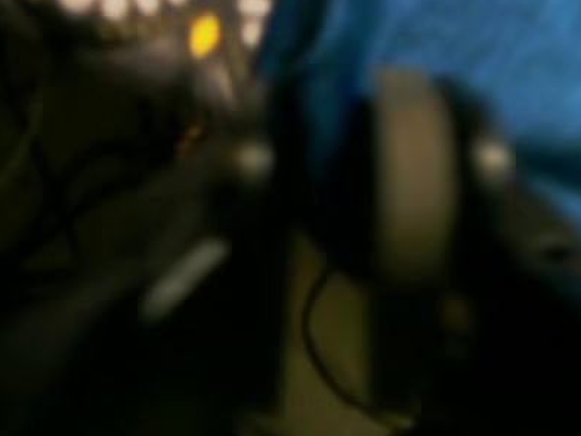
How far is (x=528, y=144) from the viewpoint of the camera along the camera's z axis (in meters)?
0.115

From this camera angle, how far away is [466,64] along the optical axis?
0.117 m

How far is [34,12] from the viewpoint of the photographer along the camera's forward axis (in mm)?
120

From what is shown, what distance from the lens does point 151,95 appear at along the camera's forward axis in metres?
0.122

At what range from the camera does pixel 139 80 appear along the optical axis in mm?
122

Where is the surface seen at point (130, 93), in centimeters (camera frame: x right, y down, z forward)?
(-2.4, -1.9, 12.4)

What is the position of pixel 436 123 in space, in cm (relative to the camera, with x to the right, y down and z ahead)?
(1.8, -1.2, 9.8)

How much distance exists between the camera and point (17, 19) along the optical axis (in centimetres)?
12.1

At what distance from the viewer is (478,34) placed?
0.386 ft

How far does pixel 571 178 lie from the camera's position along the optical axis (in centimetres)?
11.7

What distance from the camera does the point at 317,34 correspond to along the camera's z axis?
11.6cm

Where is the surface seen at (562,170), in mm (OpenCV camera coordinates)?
(40, -7, 116)
